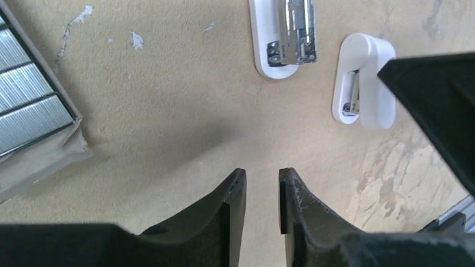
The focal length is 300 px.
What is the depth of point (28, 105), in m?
0.109
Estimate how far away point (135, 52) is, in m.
0.134
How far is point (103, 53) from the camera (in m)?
0.126
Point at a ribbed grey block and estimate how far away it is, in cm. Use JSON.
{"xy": [18, 86], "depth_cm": 10.6}
